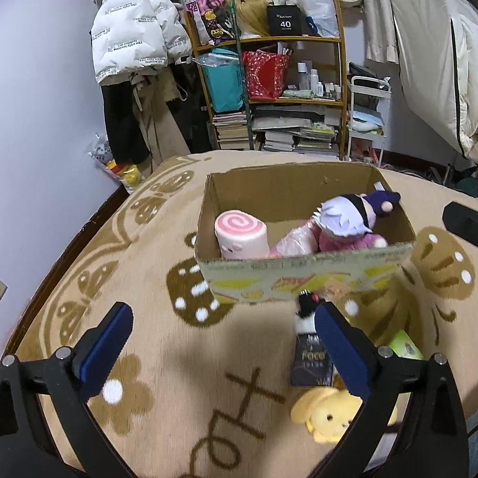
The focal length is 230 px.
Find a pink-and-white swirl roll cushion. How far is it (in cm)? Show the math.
Location: (242, 236)
Edges: (216, 235), (267, 233)
Apparent size = √((267 − 216)² + (235 − 233)²) = 51 px
Physical size ≈ 6.5 cm
Depth = focal length × physical size ÷ apparent size = 230 × 6.5 ÷ 51 = 29.3 cm
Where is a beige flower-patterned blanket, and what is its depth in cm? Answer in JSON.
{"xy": [197, 397], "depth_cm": 21.8}
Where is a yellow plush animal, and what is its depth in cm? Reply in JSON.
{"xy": [328, 410], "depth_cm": 15.8}
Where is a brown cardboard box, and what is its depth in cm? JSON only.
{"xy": [283, 195], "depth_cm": 32.1}
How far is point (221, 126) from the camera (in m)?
1.051
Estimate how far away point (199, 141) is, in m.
1.182
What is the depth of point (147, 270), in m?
0.349
